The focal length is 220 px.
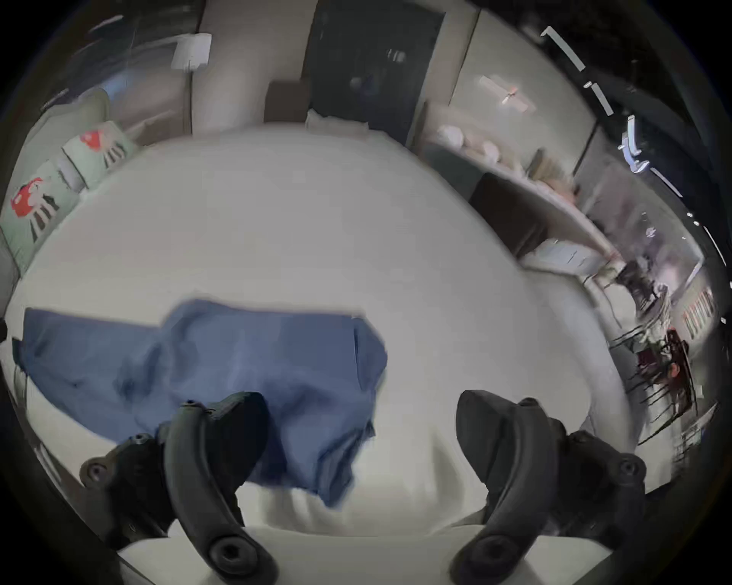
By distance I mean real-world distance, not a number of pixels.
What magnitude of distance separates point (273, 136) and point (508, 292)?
912mm

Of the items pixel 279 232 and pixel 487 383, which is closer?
pixel 487 383

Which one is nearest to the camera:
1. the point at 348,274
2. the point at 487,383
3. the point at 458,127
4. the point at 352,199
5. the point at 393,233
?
the point at 487,383

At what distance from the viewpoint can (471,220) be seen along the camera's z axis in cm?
46.3

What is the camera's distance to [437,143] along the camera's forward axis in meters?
1.945

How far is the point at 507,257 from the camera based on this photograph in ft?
1.286

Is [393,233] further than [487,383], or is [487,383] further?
[393,233]

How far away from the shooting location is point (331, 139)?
69.8 cm

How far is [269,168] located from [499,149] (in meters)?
3.295

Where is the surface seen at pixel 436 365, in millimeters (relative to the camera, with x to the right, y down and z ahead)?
(69, 71, 199)

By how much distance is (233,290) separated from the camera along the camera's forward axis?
19.8cm

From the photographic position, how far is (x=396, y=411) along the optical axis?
161 millimetres

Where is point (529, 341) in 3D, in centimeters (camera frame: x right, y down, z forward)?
(23.6, 6.9, 25.1)

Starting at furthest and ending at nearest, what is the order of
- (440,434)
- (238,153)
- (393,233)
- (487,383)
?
1. (238,153)
2. (393,233)
3. (487,383)
4. (440,434)

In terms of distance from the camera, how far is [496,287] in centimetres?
31.0

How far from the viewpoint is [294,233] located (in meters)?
0.279

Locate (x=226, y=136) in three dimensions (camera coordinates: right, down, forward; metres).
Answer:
(-0.591, -0.665, 0.629)

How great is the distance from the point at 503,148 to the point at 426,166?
1482 mm

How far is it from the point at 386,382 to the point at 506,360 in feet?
0.522

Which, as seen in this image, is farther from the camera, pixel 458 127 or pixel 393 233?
pixel 458 127

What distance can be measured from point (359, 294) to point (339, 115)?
9.239ft

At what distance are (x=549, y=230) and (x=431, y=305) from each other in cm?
134.7

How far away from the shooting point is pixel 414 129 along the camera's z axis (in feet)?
7.455
